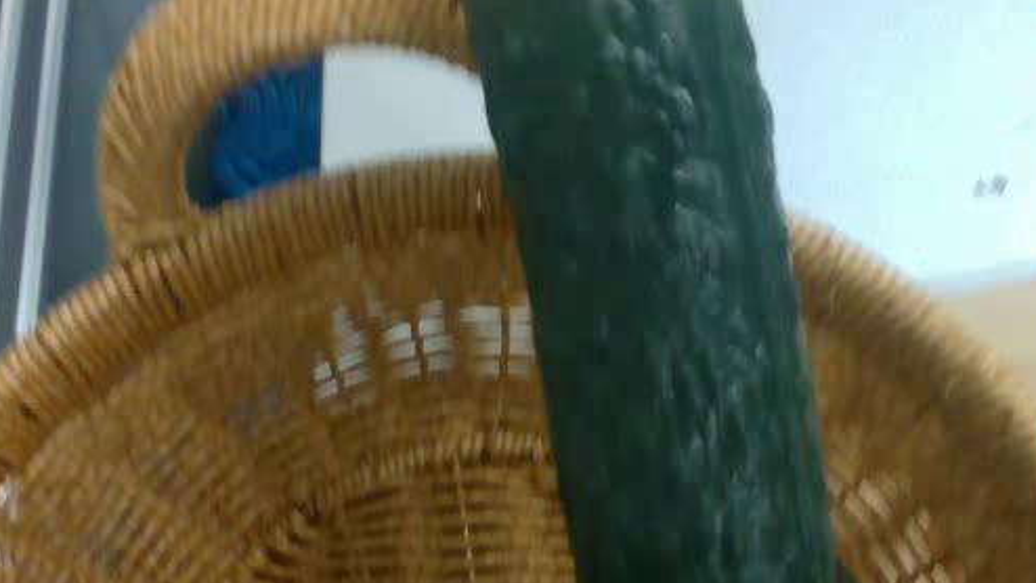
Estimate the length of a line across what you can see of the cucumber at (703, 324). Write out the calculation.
True size ≈ 3.2 cm
Edge pixels: (539, 358), (798, 305)
Apparent size = √((798 − 539)² + (358 − 305)²) = 264 px
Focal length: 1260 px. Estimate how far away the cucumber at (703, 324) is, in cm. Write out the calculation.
Depth = focal length × true size ÷ apparent size = 1260 × 3.2 ÷ 264 = 15.3 cm
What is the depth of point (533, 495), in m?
0.33
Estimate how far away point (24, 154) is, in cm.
50.3
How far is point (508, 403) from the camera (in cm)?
32.2
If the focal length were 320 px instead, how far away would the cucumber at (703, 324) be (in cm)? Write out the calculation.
Depth = focal length × true size ÷ apparent size = 320 × 3.2 ÷ 264 = 3.9 cm
